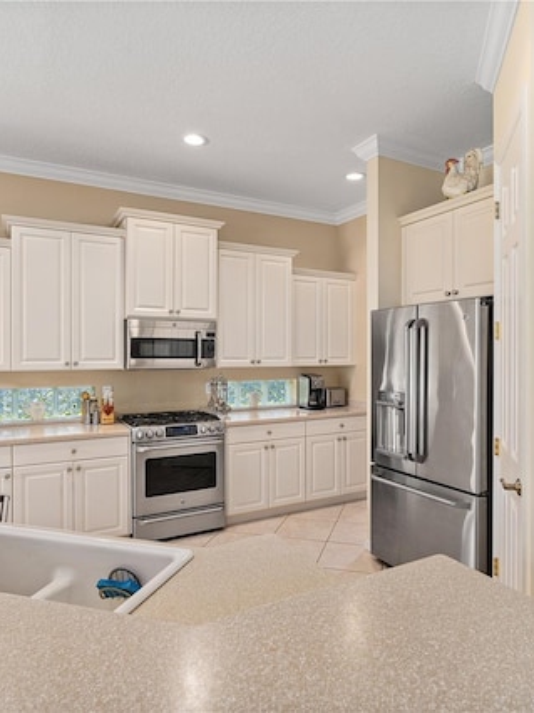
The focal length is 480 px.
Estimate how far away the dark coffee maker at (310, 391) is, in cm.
472.7
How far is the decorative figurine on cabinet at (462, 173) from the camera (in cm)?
305.3
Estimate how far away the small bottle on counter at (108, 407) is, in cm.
376.4
